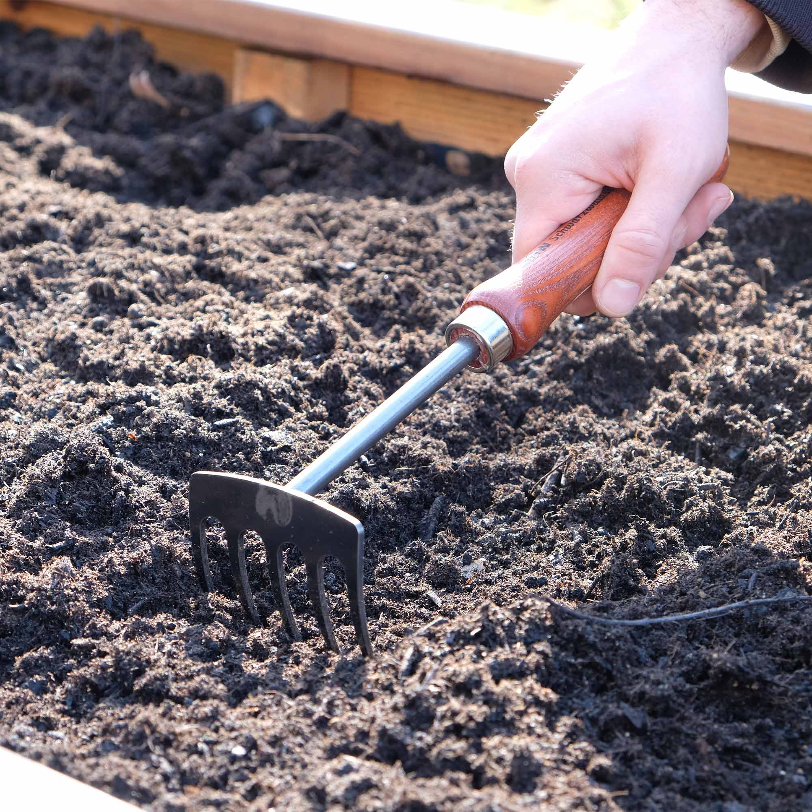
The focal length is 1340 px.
How far off is the wooden rake handle near [555, 270] from the hand rake near [473, 349], in m?
Roughly 0.054 m
Where along the depth axis is the hand rake near [473, 349], counting from the camera, in m?
Roughly 0.602 m
The rake head near [278, 534] vs point [647, 353]: is the first one nearer the camera?
Yes
Could you check if the wooden rake handle near [555, 270] is closer to the camera than 1.5 m?
Yes
Measured from the camera, is point [199, 681] farther than point [722, 324]?
No
How far do you reckon point [689, 550] is from the rake head near [278, 534], in m?
Roughly 0.188 m
